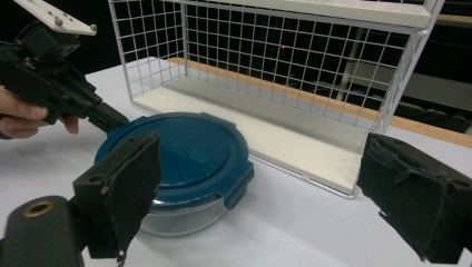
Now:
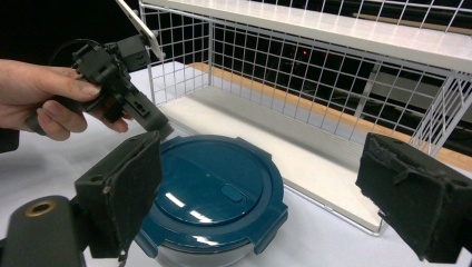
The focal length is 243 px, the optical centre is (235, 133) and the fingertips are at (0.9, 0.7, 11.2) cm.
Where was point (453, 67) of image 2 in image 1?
[415, 24]
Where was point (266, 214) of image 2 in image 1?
[233, 171]
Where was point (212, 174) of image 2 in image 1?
[178, 144]
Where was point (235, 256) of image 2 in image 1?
[208, 215]
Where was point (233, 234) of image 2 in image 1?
[202, 191]
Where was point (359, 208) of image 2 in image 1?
[334, 175]
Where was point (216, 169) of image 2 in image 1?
[183, 140]
